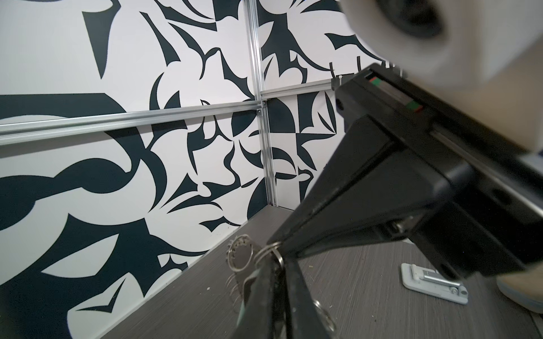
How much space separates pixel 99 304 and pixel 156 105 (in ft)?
1.459

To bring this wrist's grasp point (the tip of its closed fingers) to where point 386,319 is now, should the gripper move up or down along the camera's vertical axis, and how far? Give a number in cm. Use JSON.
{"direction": "down", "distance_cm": 23.7}

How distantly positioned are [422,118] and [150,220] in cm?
59.5

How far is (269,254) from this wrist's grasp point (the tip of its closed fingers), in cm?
1.0

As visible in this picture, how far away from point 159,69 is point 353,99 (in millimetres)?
551

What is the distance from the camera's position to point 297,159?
2.534 feet

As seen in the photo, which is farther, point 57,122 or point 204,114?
point 204,114

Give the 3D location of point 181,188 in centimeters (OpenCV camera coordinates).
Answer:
(-28.4, 7.4, 56.0)

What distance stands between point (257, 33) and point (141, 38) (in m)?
0.410

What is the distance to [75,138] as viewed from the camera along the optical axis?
37.6 centimetres

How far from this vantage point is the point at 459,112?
0.256ft

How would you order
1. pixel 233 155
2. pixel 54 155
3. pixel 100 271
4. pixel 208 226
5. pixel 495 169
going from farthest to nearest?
1. pixel 233 155
2. pixel 208 226
3. pixel 100 271
4. pixel 54 155
5. pixel 495 169

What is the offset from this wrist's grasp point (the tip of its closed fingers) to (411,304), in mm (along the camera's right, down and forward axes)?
(276, 225, 299)

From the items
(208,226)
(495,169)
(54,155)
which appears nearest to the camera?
(495,169)

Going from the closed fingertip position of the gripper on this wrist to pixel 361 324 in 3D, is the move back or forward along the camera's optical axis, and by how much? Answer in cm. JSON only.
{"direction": "forward", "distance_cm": 27.3}

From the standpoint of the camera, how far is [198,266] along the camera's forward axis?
1.814ft

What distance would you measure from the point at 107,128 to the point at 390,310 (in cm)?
67.5

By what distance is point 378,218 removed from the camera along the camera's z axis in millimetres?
75

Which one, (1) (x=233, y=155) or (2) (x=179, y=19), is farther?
(1) (x=233, y=155)

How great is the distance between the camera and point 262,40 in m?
0.722

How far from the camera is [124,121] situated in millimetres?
415

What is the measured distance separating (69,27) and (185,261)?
1.889 ft

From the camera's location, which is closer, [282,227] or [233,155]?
[282,227]

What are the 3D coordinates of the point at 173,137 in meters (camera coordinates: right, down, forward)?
(-0.293, -0.064, 0.531)

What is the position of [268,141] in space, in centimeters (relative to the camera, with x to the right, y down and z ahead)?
(-4.1, -8.4, 82.6)

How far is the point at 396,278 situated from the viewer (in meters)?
0.449

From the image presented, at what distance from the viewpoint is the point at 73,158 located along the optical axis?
1.237ft
